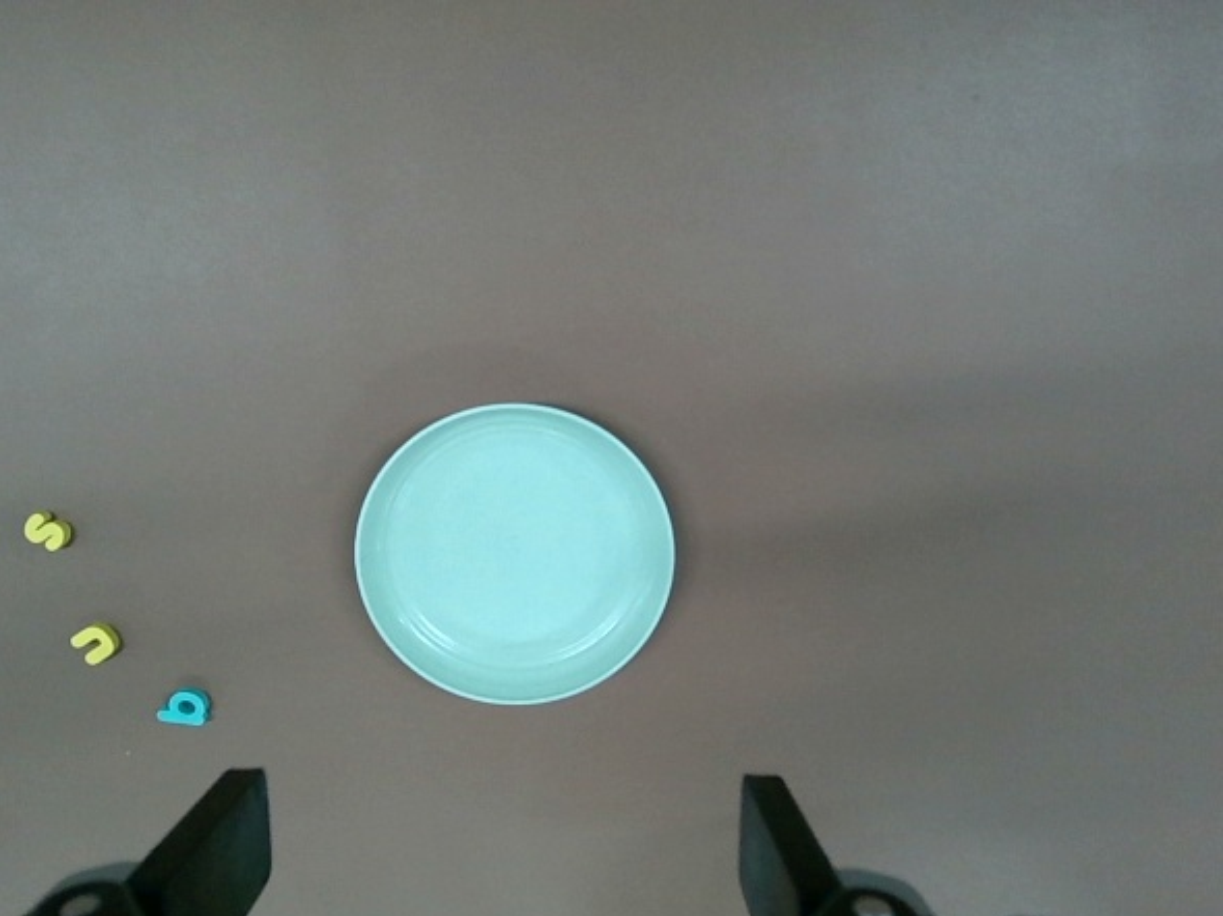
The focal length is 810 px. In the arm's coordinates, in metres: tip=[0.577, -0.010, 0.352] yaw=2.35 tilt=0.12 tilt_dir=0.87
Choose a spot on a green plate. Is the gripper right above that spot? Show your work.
Green plate: pixel (515, 554)
Going straight down, the gripper lands at: (535, 466)
Offset right in the image ≈ -0.014 m
Offset up in the image ≈ -0.058 m
Image right, in the arm's axes = (cos(yaw), sin(yaw)) = (cos(2.35), sin(2.35)) = (-0.703, 0.711)
Image up, in the arm's axes = (-sin(yaw), cos(yaw)) = (-0.711, -0.703)
Move = offset right × image right + offset up × image up = -0.014 × (-0.703, 0.711) + (-0.058) × (-0.711, -0.703) = (0.051, 0.031) m
Goal = tip + move = (0.577, -0.010) + (0.051, 0.031) = (0.628, 0.021) m
Distance to move = √(0.051² + 0.031²) = 0.060 m
Lined up (within 0.02 m)? 0.060 ≥ 0.02, so no
